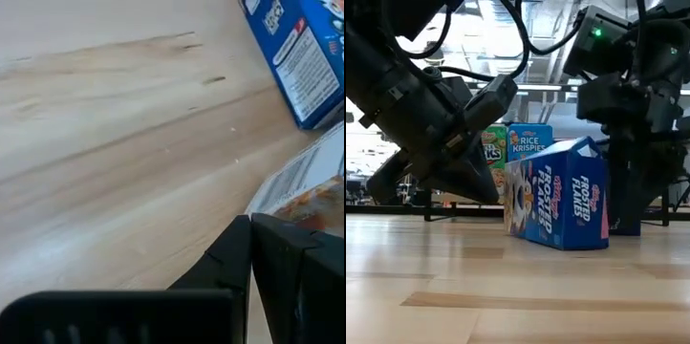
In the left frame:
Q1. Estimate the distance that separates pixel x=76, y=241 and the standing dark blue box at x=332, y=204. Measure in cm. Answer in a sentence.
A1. Going straight from pixel x=76, y=241 to the standing dark blue box at x=332, y=204 covers 9.4cm.

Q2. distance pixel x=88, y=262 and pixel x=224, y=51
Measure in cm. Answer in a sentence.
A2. The vector from pixel x=88, y=262 to pixel x=224, y=51 has a length of 15.1cm.

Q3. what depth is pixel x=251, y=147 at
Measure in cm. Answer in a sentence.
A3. From the viewpoint of this photo, pixel x=251, y=147 is 16.9cm away.

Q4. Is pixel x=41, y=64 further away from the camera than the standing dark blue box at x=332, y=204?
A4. yes

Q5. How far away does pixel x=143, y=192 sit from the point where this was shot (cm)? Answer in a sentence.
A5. From the viewpoint of this photo, pixel x=143, y=192 is 14.0cm away.

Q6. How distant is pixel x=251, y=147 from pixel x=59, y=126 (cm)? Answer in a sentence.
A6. The vector from pixel x=59, y=126 to pixel x=251, y=147 has a length of 9.6cm.

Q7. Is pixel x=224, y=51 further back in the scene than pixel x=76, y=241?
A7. yes

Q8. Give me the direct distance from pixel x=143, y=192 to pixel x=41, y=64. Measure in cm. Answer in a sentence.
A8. The estimated distance from pixel x=41, y=64 to pixel x=143, y=192 is 7.8cm.

